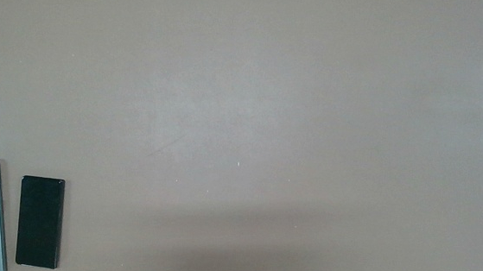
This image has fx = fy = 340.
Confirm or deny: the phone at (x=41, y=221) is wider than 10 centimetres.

no

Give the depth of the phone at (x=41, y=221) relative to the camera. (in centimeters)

about 56.9 centimetres

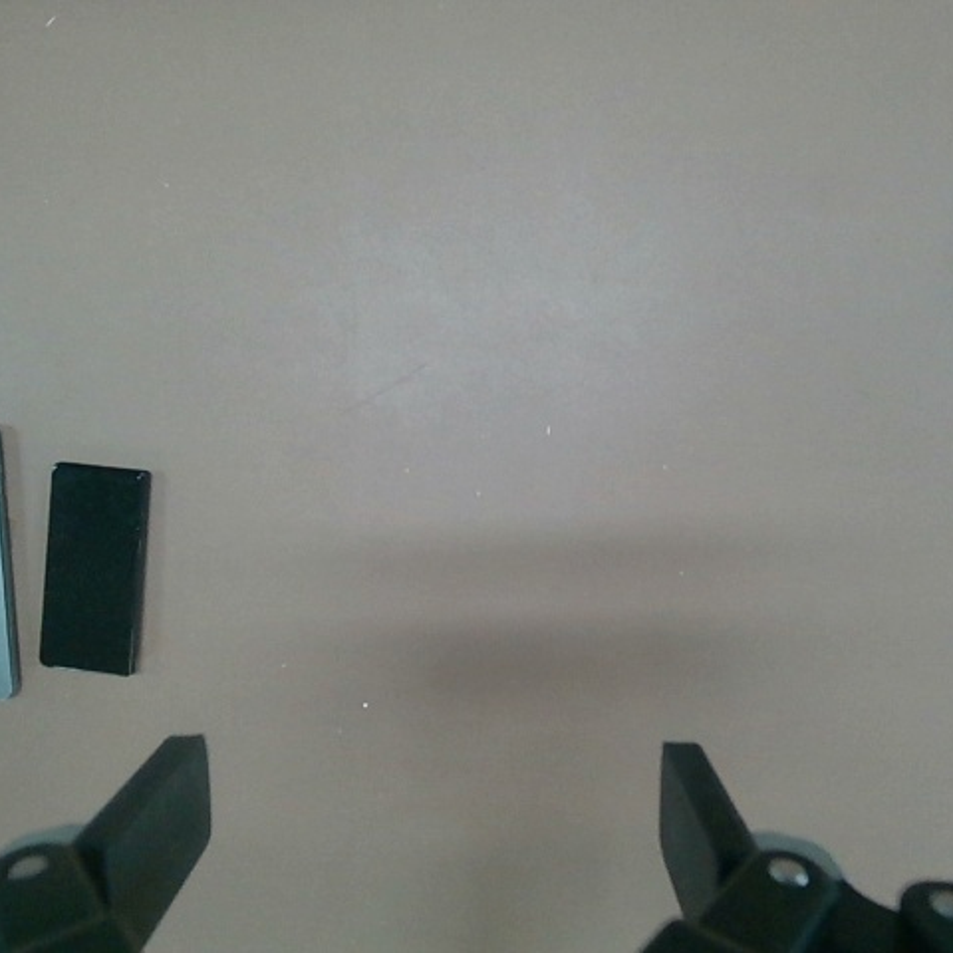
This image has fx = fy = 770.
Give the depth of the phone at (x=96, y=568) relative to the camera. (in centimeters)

about 57.1 centimetres

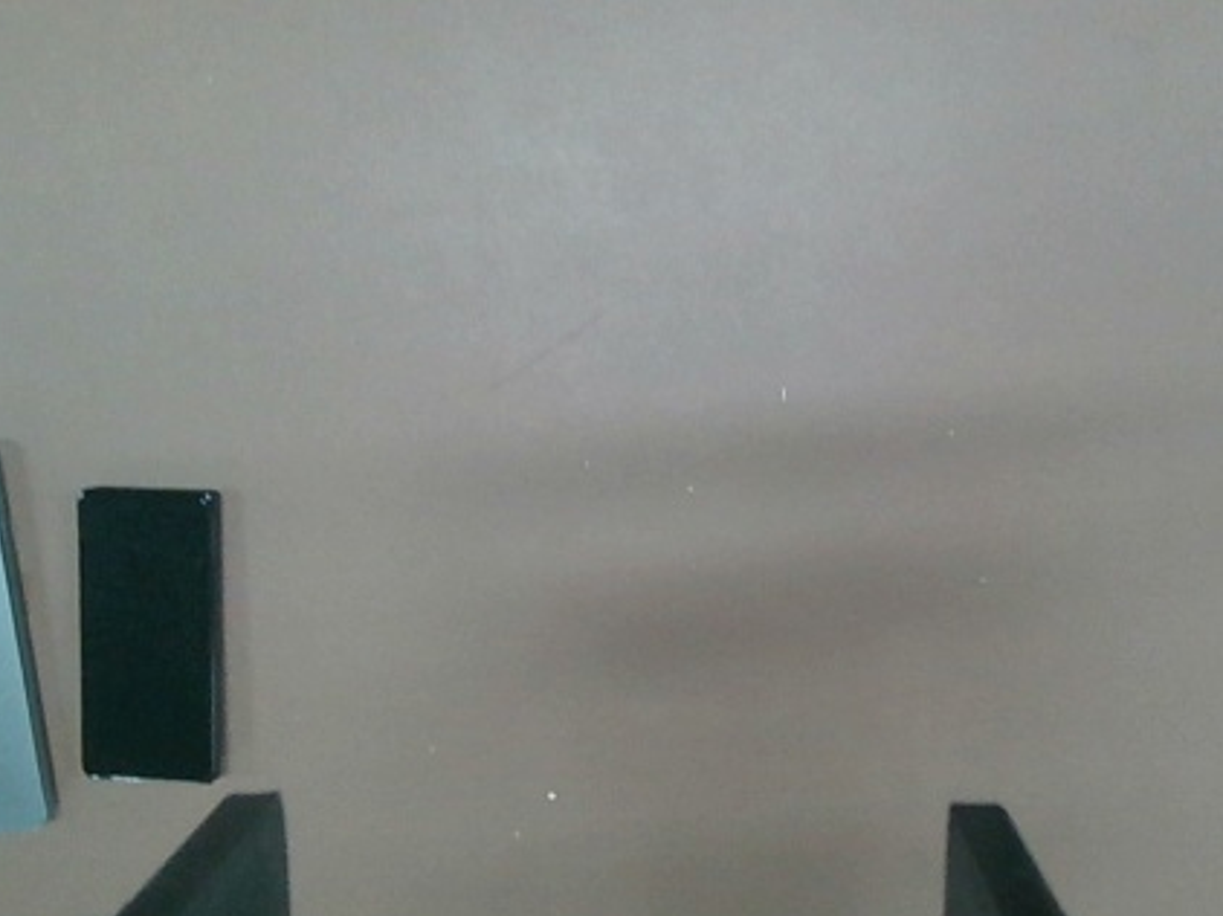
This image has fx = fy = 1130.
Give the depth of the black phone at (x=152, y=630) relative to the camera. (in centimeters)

about 58.1 centimetres

